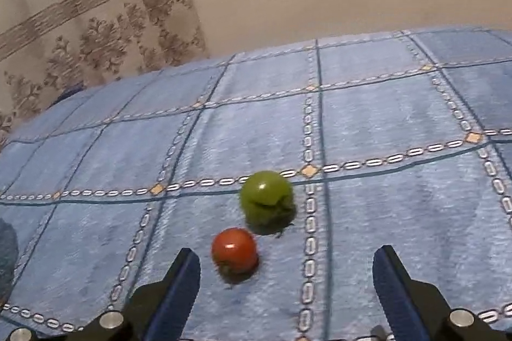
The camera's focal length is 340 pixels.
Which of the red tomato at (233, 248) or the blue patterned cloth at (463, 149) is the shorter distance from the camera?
Pretty sure it's the red tomato.
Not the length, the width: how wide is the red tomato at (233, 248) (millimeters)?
Close to 25 mm.
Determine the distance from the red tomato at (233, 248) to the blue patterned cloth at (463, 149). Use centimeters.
It's about 17.0 cm.
